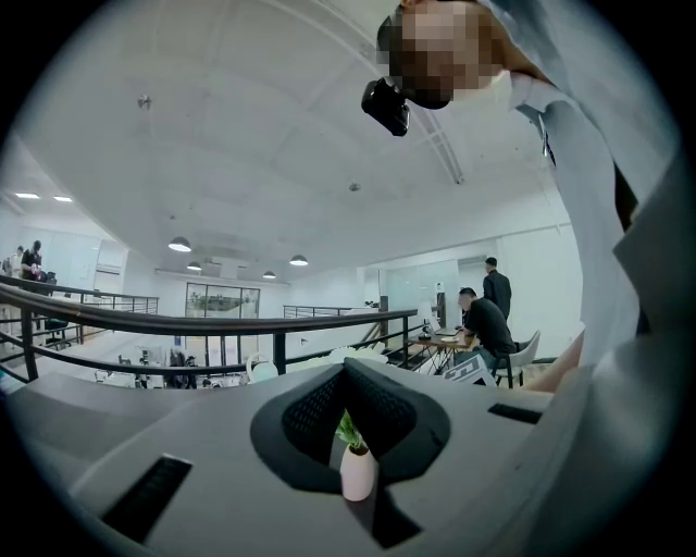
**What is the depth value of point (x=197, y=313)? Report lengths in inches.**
207.7 inches

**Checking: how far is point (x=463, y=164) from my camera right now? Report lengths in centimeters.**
209.5 centimeters

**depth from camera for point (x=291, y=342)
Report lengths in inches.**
267.4 inches

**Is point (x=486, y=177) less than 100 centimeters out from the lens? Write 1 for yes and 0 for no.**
0

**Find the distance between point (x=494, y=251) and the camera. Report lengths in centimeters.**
340.0 centimeters

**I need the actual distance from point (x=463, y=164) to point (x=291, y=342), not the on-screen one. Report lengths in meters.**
8.026 meters

